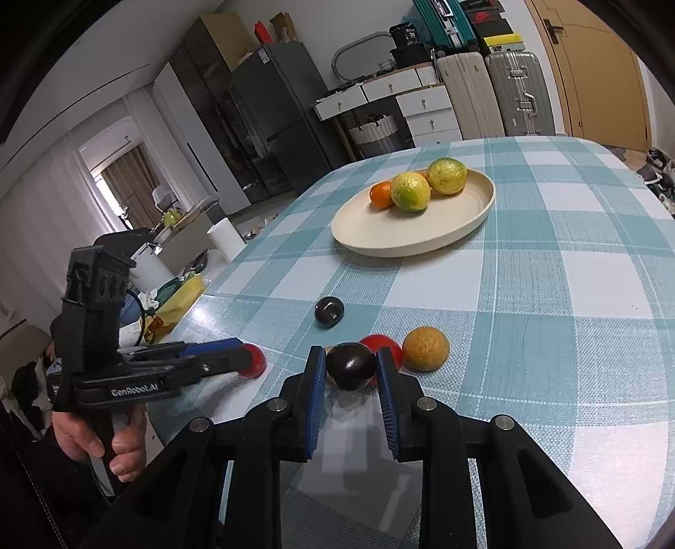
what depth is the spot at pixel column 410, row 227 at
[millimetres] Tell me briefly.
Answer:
Roughly 279mm.
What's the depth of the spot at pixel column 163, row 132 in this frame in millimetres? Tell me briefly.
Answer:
Its depth is about 2256mm.
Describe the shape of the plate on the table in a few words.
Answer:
round and shallow
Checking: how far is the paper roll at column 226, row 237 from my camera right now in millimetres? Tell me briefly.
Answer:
It's about 664mm away.
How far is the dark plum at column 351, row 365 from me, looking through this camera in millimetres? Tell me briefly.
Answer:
117mm, roughly.
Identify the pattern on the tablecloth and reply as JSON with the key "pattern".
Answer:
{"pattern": "plaid"}
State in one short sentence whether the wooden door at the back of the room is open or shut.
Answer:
The wooden door is shut.
